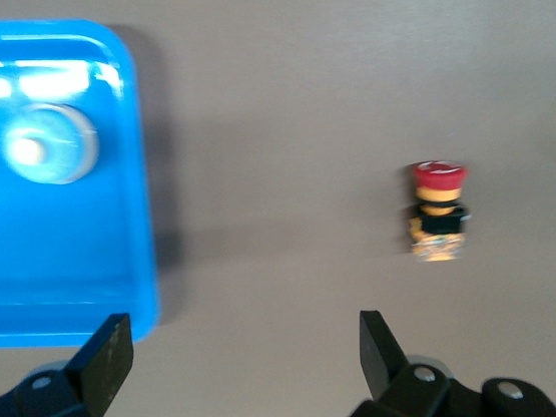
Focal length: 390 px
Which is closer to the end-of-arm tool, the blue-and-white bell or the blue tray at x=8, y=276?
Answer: blue-and-white bell
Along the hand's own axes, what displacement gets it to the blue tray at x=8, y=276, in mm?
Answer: left 224, down 50, forward 180
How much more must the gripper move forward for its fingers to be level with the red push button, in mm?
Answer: 144
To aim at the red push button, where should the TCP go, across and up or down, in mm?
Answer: right 145, up 17
